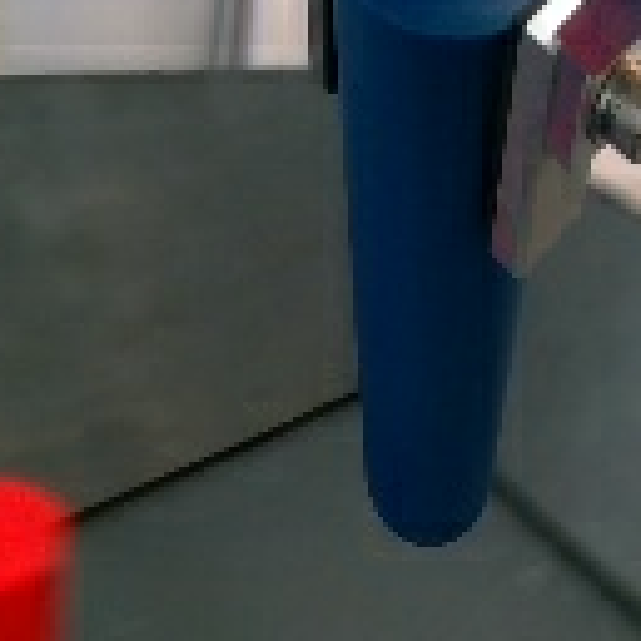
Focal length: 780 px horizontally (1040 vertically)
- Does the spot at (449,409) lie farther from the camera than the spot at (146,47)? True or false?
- false
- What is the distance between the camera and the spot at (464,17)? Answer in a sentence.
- It's about 4.6 inches away.
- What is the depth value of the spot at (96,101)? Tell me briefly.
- About 20.5 inches from the camera.
